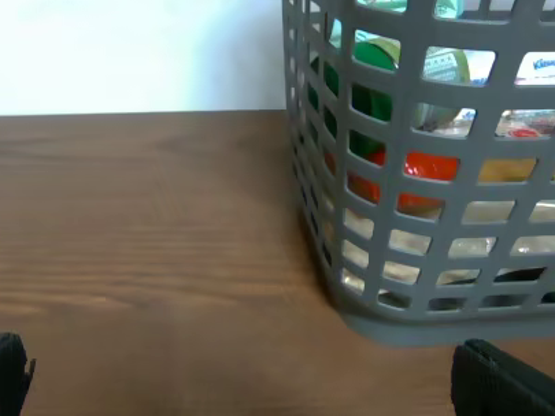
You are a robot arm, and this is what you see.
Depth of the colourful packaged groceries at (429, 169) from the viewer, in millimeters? 208 mm
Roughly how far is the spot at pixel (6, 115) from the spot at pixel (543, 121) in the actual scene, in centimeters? 60.4 cm
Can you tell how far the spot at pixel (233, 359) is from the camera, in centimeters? 28.0 cm
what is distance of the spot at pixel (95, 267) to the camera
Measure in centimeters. 33.9 cm
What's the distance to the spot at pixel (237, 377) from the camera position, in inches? 10.6 in
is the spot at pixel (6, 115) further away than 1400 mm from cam no
